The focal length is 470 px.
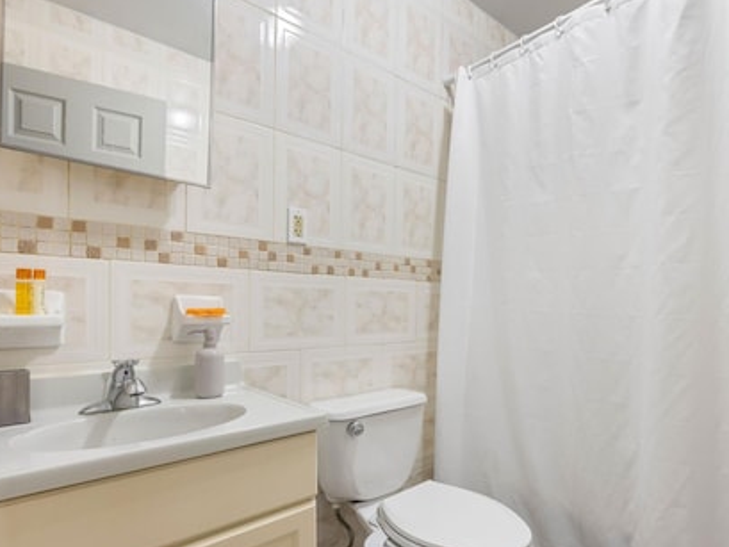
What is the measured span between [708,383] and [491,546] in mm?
660

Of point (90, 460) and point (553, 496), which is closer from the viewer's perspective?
point (90, 460)

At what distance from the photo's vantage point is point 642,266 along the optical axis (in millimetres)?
1196

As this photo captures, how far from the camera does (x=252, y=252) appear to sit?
1.33 m

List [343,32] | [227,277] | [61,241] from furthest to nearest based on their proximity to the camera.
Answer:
[343,32] → [227,277] → [61,241]

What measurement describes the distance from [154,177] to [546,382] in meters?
1.25

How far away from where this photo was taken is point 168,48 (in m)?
1.20

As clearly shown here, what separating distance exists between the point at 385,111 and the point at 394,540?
4.37 feet

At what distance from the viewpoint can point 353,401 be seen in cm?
144

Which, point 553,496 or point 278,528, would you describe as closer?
point 278,528

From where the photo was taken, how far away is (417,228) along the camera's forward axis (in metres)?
1.75

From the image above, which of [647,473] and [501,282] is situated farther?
[501,282]

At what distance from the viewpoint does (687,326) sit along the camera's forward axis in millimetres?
1075

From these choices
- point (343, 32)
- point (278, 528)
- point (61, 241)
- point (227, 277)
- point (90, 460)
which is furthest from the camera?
point (343, 32)

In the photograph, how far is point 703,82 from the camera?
1.09 metres

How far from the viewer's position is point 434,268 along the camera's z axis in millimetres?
1808

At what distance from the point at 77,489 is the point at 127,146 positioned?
0.74 meters

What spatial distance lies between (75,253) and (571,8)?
201 cm

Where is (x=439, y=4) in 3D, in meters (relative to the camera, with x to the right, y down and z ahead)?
(0.30, -1.04, 1.83)

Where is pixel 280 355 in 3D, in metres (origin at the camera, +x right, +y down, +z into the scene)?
(-0.23, 0.24, 1.38)

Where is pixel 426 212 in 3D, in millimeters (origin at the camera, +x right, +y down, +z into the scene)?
(248, -228, 1779)

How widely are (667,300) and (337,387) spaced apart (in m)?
0.98

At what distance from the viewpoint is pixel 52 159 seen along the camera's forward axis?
108cm
